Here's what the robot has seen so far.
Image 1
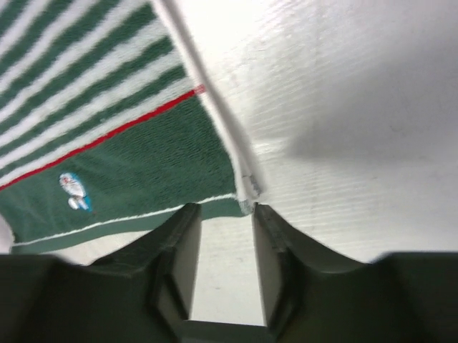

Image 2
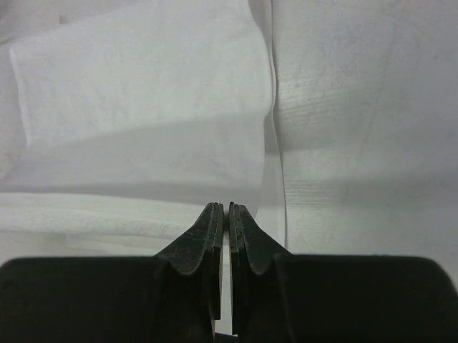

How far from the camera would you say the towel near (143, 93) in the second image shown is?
The depth is 34.8cm.
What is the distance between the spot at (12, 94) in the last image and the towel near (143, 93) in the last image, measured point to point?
They're about 25.9cm apart.
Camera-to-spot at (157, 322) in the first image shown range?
6.5cm from the camera.
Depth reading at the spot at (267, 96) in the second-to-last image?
Somewhere near 15.6cm.
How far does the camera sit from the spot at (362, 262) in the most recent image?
Around 3.2cm.
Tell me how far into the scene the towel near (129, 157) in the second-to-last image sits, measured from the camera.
I'd say 21.0cm.
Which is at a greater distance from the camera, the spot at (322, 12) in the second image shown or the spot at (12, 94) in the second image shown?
The spot at (12, 94) in the second image shown is deeper.
